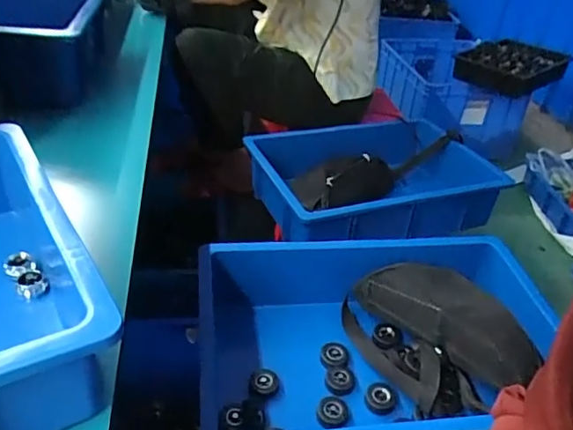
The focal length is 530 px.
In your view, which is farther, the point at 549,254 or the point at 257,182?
the point at 549,254

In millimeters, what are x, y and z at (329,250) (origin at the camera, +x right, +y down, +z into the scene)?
(60, 50, 743)

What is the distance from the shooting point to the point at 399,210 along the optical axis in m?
0.897

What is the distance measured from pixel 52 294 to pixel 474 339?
19.11 inches

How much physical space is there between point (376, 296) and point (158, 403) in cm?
57.7

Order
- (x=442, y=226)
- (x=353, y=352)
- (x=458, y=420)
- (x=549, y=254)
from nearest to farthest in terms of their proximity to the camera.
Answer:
(x=458, y=420), (x=353, y=352), (x=442, y=226), (x=549, y=254)

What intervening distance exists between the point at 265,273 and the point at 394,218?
0.899ft

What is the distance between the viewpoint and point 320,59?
44.13 inches

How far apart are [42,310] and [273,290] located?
0.382m

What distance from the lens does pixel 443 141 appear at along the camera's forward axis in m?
1.122

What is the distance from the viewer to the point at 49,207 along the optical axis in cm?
39.7

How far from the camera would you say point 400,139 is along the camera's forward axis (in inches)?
46.17

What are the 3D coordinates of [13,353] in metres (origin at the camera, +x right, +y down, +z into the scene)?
(-0.146, 0.074, 0.284)

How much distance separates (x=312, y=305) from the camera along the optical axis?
79.5cm

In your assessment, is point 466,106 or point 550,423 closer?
point 550,423

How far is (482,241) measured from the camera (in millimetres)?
794

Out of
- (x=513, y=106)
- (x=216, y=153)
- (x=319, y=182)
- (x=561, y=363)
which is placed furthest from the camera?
(x=513, y=106)

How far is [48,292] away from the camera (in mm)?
441

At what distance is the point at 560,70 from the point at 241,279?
1967mm

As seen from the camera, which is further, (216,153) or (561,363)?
(216,153)

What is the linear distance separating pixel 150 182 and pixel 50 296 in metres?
0.937

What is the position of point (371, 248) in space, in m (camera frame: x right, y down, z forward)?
(0.120, 0.046, 0.750)

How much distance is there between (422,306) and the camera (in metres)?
0.684
